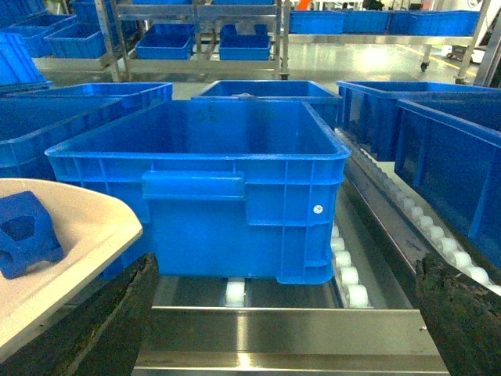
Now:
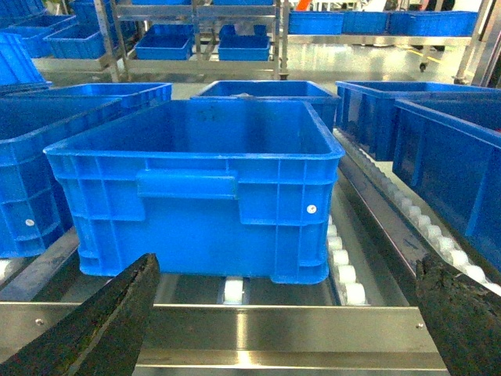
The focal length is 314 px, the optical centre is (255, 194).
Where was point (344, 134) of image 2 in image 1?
[345, 134]
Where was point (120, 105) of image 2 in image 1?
[121, 105]
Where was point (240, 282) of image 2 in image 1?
[242, 284]
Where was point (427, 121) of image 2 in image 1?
[429, 121]
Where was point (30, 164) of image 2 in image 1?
[31, 165]
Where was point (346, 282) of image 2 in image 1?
[348, 283]
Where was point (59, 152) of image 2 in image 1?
[61, 154]
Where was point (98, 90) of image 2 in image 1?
[98, 90]
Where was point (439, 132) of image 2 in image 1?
[441, 133]
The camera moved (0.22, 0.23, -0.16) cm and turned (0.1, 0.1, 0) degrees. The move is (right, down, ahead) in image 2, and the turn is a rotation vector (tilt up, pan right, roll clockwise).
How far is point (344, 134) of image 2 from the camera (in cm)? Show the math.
Same point in image 1: (345, 134)
Lens distortion: small
Without the rotation = (345, 134) rotated by (-0.1, -0.1, 0) degrees = (344, 135)
Shift in y = 135 - 134 = 1 px, too small to triangulate
Depth by eye ≈ 105.8 cm
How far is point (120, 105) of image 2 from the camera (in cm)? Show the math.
Same point in image 1: (121, 105)
Lens distortion: small
Without the rotation = (121, 105) rotated by (-0.1, -0.1, 0) degrees = (120, 106)
Shift in y = 106 - 105 = 1 px, too small to triangulate
Depth by eye ≈ 72.1 cm
